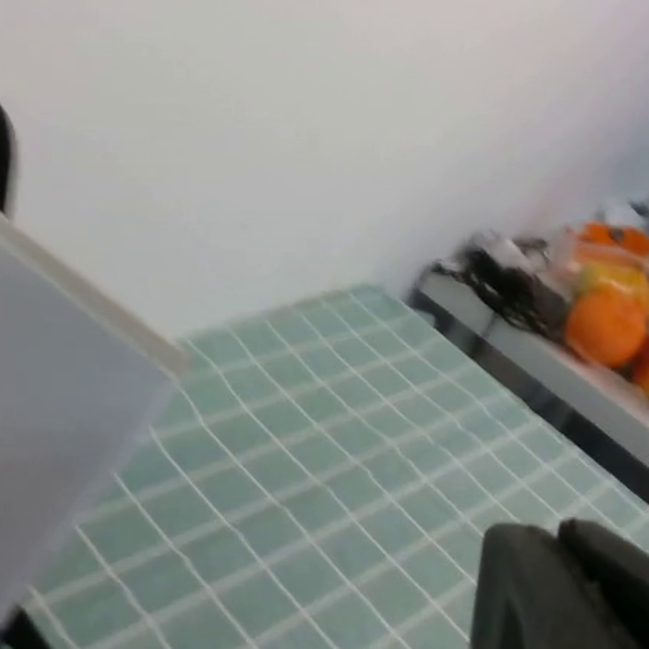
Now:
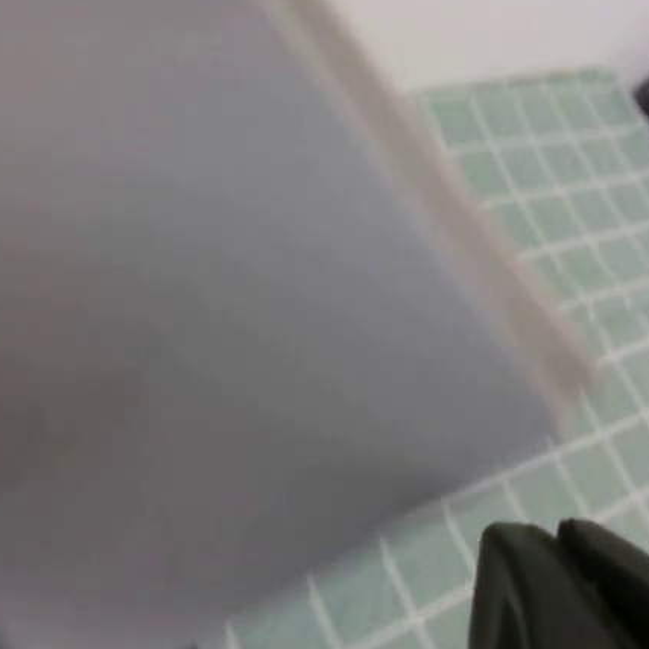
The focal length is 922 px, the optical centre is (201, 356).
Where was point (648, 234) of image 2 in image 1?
[436, 391]
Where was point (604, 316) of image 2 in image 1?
[415, 457]
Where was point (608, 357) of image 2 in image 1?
[426, 487]
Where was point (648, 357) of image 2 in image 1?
[460, 481]
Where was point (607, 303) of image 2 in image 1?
[415, 447]
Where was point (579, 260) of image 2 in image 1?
[384, 420]
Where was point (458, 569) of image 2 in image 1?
out of view
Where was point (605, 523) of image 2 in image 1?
[456, 614]
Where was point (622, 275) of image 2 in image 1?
[422, 425]
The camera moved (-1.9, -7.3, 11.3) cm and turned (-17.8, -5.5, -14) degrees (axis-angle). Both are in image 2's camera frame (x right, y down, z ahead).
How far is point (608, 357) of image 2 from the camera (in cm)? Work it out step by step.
Same point in image 1: (426, 487)
Lens distortion: small
Without the rotation = (426, 487) rotated by (17.8, 5.5, 14) degrees = (516, 264)
Disparity in y = 264 - 357 = -93 px
Pixels from centre = 264 - 356 = -92 px
Depth = (focal length * move down - pixels from centre * move ahead) / disparity = (922 * (-7.3) - (-92) * 11.3) / (-93) = (-6730.6 - (-1039.6)) / (-93) = -5691 / (-93) = 61.2 cm
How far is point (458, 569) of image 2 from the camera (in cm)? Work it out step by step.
Same point in image 1: out of view, so can't triangulate
Depth ~ 46.6 cm
